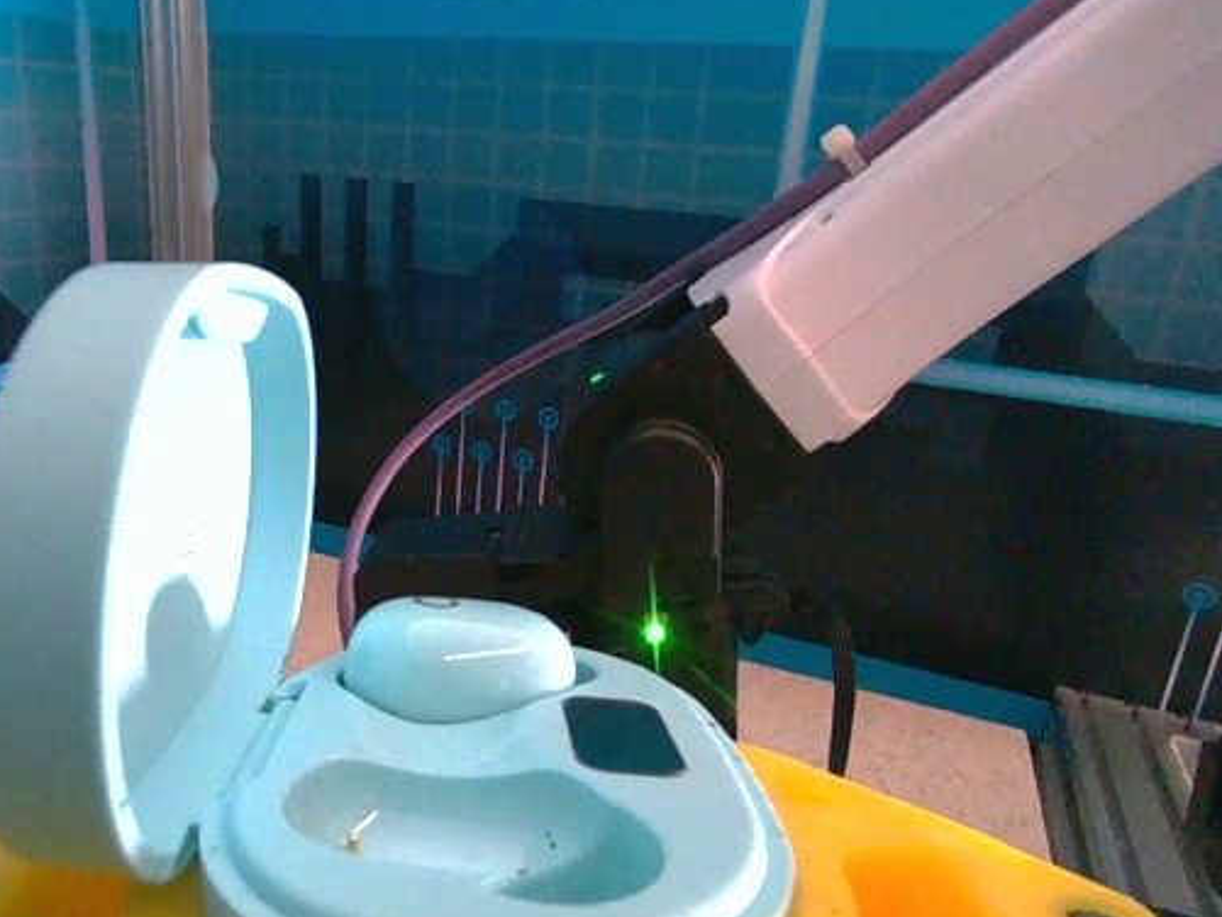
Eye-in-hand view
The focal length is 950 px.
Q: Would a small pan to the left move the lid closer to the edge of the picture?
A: no
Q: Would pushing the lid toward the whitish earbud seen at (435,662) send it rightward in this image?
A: yes
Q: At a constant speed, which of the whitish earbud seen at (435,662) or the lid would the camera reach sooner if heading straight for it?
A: the lid
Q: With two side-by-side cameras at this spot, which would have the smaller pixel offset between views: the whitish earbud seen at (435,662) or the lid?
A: the whitish earbud
